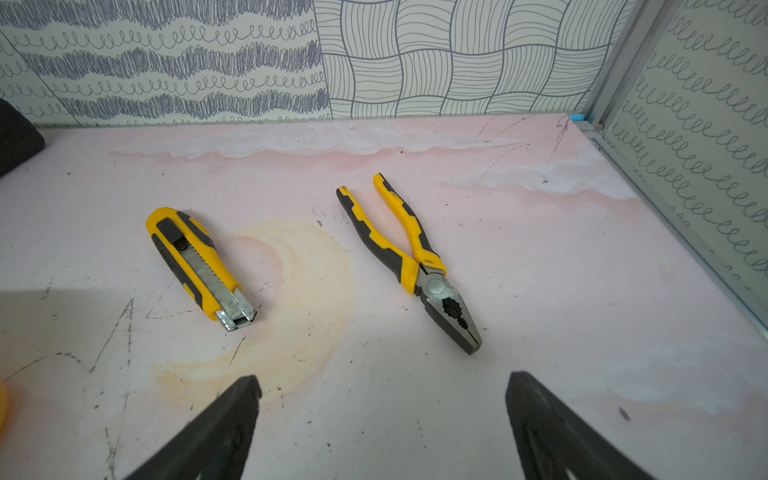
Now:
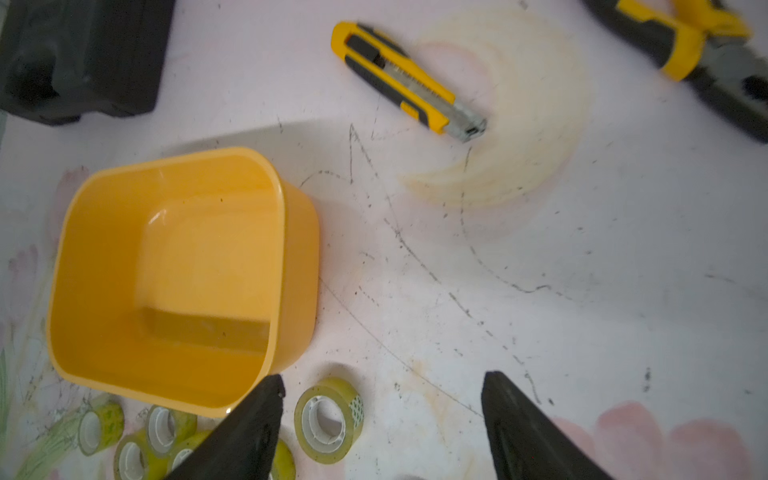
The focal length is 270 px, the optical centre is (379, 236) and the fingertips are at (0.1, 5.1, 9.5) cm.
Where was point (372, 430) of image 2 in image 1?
out of view
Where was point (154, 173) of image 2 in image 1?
out of view
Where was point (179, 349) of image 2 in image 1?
out of view
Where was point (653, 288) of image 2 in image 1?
out of view
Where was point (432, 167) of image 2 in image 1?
[197, 357]
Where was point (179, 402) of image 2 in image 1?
out of view
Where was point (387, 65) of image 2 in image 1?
[188, 248]
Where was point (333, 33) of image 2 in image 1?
[152, 214]
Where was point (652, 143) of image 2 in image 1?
[397, 346]
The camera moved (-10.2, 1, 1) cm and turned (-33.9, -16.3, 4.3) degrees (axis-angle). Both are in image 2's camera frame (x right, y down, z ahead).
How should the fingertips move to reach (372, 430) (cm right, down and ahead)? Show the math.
Match in image 1: out of view, so can't triangulate
Depth by eye ≈ 19.8 cm
Right of the camera ≈ -0.5 cm
Down from the camera ≈ 13.3 cm
From the fingertips = (right, down, depth) − fingertips = (-0.5, 13.3, 19.8) − (0.1, 5.1, 9.5) = (-0.6, 8.2, 10.3) cm
Between the fingers? no
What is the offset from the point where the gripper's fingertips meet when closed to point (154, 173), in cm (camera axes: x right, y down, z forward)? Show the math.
Match in image 1: out of view, so can't triangulate
Depth by eye ≈ 22.4 cm
Right of the camera ≈ -18.7 cm
Down from the camera ≈ -4.9 cm
From the fingertips = (right, down, depth) − fingertips = (-18.7, -4.9, 22.4) − (0.1, 5.1, 9.5) = (-18.8, -10.0, 12.9) cm
Between the fingers? no
